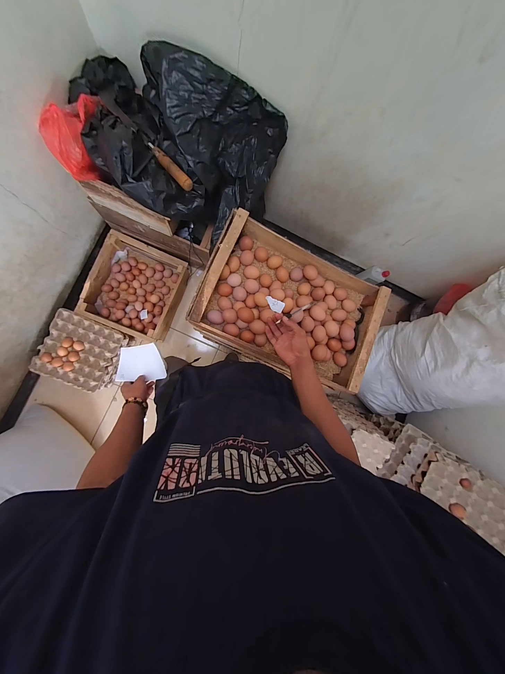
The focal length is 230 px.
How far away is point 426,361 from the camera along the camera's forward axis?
3.063 ft

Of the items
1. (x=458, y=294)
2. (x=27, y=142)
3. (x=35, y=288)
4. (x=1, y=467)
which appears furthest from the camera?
(x=458, y=294)

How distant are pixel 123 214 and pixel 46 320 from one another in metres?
0.62

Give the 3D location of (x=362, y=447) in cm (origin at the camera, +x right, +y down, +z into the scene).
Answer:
(44.5, 44.6, 93.5)

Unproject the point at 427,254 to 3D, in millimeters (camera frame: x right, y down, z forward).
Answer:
(836, -393, 1109)

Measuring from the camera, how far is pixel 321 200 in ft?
3.35

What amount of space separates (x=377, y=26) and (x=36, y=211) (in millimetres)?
1093

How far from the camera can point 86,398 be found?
1.27m

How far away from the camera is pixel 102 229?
1.20 m

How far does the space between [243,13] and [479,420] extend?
5.280 ft

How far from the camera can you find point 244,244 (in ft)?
2.27

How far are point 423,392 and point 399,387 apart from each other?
0.14 metres

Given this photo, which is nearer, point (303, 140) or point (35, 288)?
point (303, 140)

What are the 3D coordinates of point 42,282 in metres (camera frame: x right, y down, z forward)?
(-0.884, -0.230, 0.974)

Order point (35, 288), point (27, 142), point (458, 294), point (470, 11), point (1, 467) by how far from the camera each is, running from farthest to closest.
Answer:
point (458, 294), point (35, 288), point (1, 467), point (27, 142), point (470, 11)

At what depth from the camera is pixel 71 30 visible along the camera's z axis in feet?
2.23

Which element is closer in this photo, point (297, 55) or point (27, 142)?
point (297, 55)

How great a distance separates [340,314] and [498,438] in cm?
91.6

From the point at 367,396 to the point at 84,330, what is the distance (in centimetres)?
145.9

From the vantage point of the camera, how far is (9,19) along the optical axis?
0.55 metres

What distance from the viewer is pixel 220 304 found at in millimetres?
705

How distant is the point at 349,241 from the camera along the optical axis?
1227 mm

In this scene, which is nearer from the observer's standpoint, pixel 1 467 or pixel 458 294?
pixel 1 467
